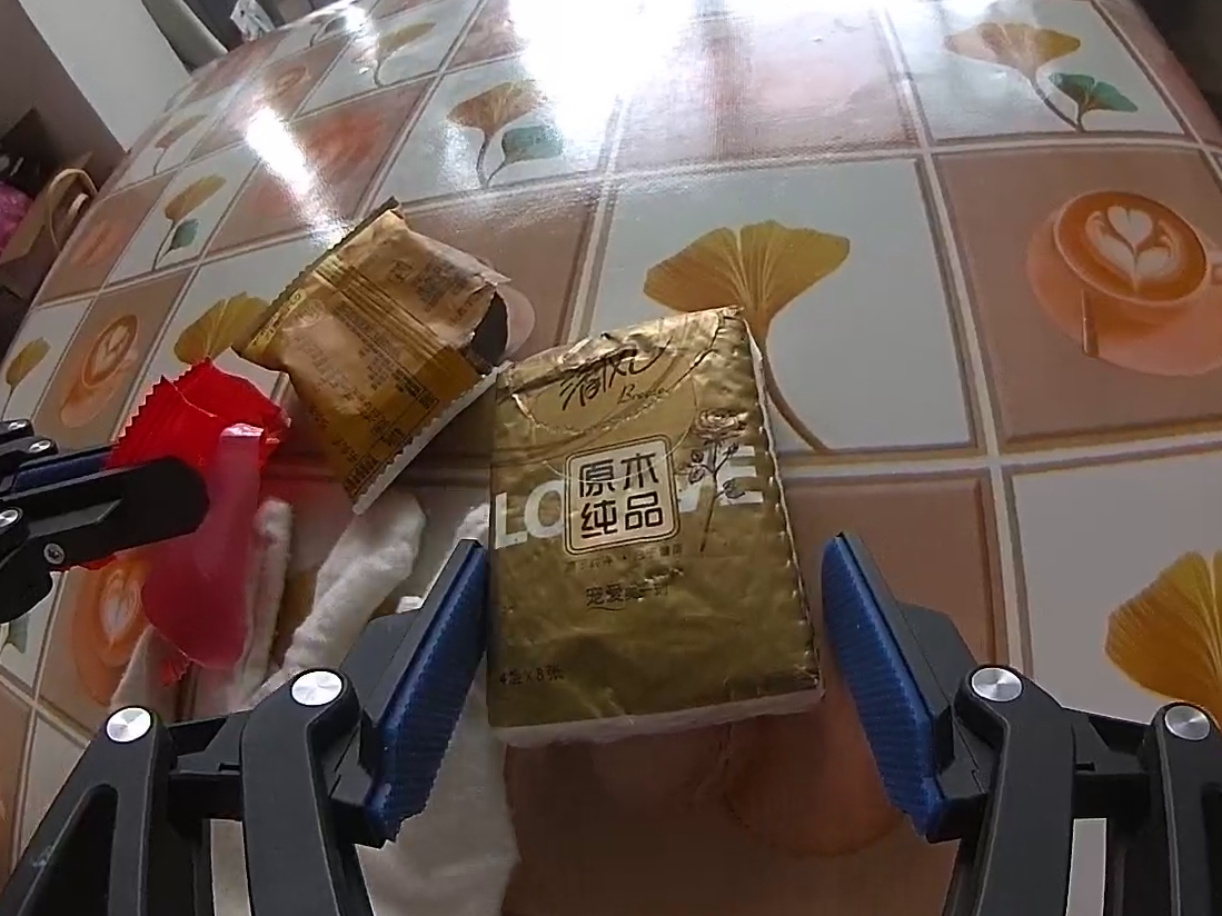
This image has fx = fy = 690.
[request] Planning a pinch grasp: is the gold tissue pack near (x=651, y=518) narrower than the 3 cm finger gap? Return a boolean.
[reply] False
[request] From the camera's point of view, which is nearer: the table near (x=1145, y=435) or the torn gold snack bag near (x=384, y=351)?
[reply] table
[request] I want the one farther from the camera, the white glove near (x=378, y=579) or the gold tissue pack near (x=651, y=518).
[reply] white glove
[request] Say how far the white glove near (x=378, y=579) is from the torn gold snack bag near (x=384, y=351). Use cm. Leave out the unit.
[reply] 5.5
